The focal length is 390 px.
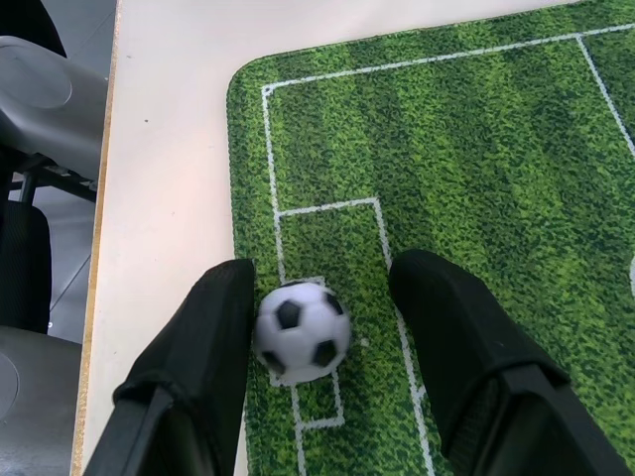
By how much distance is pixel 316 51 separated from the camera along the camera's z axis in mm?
136

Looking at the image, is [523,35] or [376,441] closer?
[376,441]

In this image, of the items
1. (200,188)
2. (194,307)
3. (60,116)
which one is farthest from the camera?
(60,116)

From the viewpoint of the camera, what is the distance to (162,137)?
13.3 centimetres

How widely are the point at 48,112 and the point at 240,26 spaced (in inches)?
10.86

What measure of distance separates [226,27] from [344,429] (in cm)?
14.5

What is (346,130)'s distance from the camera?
12.4cm

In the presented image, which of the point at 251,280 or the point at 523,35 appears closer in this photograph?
the point at 251,280

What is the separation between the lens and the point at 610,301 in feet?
0.326

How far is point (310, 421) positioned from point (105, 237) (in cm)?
8.3

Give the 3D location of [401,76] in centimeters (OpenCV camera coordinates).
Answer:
(3.0, -5.3, 12.9)

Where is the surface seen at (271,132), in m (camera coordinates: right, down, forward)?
(-0.013, -0.034, 0.126)

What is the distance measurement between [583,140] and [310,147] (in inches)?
3.24

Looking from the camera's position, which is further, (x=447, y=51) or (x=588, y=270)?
(x=447, y=51)

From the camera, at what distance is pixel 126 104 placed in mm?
140

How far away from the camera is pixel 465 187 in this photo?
4.51 inches

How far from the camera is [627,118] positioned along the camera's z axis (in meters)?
0.117

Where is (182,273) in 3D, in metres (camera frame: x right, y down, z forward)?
(-0.038, 0.011, 0.116)

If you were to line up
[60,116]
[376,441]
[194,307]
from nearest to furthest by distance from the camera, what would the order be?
[194,307] → [376,441] → [60,116]

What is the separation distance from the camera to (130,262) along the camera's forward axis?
0.118 metres

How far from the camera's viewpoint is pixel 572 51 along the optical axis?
127mm

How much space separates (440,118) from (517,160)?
0.026m

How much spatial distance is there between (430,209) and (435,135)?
0.025 metres
